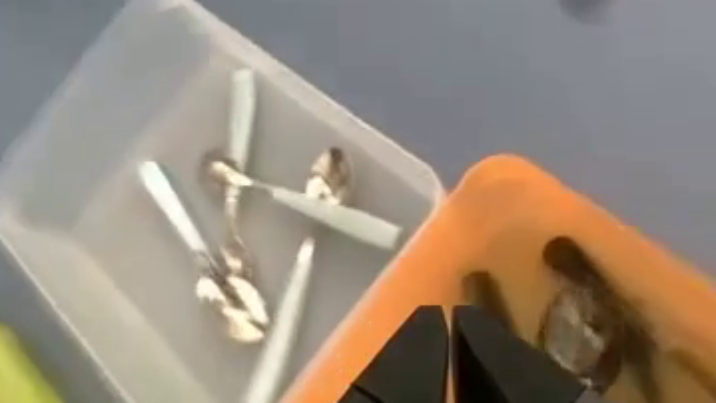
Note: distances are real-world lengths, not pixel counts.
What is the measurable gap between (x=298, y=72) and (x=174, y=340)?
0.616ft

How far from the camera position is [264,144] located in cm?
42.3

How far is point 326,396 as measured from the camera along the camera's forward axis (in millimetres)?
305

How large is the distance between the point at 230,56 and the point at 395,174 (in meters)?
0.160

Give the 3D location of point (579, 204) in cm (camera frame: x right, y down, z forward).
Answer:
(9.5, 0.1, 27.1)

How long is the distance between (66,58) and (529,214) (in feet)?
1.291

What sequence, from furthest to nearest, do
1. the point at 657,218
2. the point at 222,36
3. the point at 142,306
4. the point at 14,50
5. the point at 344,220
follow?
the point at 14,50 → the point at 222,36 → the point at 142,306 → the point at 344,220 → the point at 657,218

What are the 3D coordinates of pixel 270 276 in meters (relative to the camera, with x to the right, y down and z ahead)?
(-0.052, 0.045, 0.391)

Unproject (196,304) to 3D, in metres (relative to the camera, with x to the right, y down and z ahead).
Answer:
(-0.100, 0.064, 0.408)

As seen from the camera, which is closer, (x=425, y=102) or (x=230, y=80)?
(x=425, y=102)

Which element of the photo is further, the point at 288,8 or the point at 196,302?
the point at 288,8

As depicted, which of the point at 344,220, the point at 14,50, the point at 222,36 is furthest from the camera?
the point at 14,50

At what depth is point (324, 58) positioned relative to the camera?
0.427 m

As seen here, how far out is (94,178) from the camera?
18.23 inches

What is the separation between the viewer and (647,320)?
0.969ft

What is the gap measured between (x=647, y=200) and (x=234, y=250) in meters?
0.240

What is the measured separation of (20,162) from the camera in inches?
16.50

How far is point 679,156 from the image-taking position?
318 mm

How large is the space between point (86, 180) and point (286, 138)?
0.490ft

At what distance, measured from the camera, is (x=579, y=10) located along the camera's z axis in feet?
1.197

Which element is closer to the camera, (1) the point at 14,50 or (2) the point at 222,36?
(2) the point at 222,36

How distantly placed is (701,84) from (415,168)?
0.516 feet

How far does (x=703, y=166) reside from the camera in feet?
1.022
